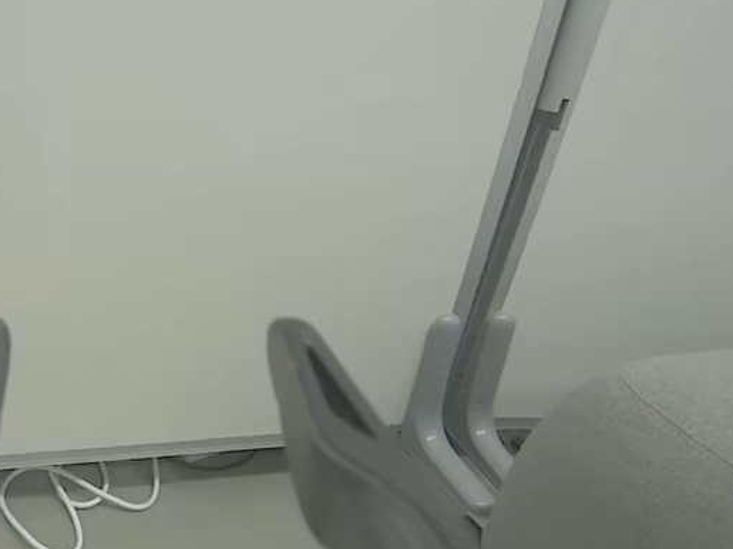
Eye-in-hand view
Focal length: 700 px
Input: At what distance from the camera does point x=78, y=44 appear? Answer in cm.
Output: Roughly 57.2 cm.
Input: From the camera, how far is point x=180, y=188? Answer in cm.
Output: Roughly 67.1 cm.
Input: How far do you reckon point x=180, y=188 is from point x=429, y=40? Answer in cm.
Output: Roughly 28.6 cm.
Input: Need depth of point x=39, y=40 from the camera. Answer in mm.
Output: Roughly 553 mm.
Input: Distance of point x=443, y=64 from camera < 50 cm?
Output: No.
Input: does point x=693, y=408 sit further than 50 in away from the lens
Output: No.
